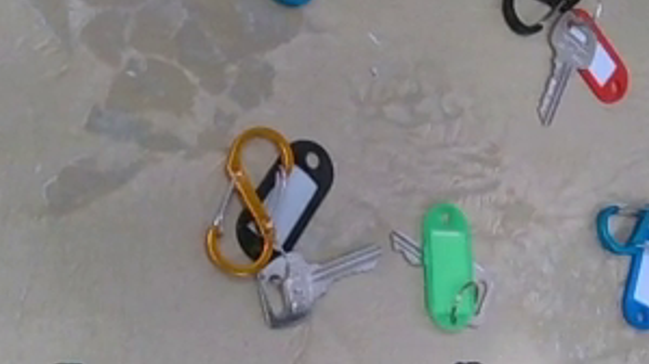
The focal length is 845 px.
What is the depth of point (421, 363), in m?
0.32
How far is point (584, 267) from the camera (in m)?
0.37
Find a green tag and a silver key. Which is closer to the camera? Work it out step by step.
Green tag: at (446, 265), depth ~ 32.3 cm
Silver key: at (299, 283), depth ~ 29.3 cm
Depths: 29.3 < 32.3
Closer to the camera: silver key
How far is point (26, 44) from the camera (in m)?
0.25
